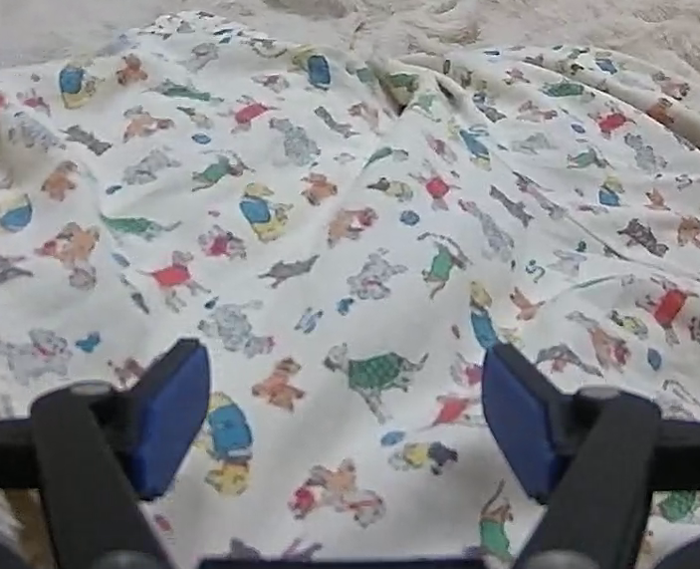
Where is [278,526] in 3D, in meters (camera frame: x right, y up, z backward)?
(-0.017, -0.058, -0.171)

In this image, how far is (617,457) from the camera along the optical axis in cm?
8.0

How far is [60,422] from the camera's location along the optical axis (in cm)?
8.6

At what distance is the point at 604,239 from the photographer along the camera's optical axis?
293mm

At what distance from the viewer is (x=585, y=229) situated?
295mm

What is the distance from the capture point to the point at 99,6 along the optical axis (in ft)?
2.802

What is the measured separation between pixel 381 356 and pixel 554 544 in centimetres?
14.5

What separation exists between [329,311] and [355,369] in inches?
0.81

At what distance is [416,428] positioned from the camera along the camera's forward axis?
0.626 ft

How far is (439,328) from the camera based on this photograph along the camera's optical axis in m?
0.223

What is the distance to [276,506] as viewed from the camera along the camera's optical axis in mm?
175

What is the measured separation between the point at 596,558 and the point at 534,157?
0.287m

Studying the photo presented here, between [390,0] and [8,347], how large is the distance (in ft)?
2.278

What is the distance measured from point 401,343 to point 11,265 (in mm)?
111

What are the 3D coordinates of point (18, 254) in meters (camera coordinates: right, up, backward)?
(-0.090, 0.006, -0.190)

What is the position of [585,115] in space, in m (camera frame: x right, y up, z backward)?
(0.120, 0.084, -0.359)

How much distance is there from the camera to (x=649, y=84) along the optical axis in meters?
0.393
